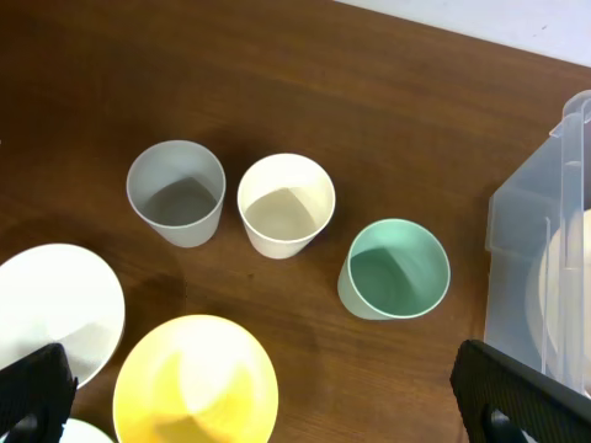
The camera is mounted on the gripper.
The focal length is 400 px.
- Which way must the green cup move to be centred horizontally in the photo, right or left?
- left
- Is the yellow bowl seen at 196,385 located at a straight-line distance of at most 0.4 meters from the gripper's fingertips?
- yes
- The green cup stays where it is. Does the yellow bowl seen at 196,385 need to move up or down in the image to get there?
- up
